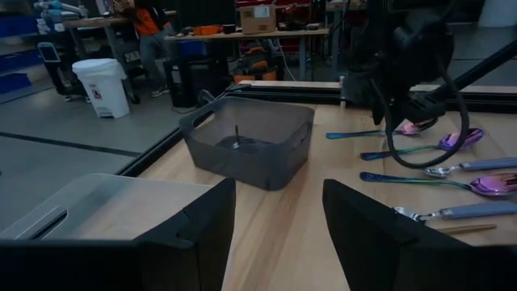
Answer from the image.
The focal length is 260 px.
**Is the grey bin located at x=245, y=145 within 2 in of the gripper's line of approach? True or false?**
False

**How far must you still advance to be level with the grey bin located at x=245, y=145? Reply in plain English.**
Depth-wise, along the approach, the grey bin located at x=245, y=145 lies in front of the fingers by 14.7 in.

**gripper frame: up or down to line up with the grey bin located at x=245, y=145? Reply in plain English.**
In the tool frame, pointing straight at the grey bin located at x=245, y=145 requires the gripper to move down.

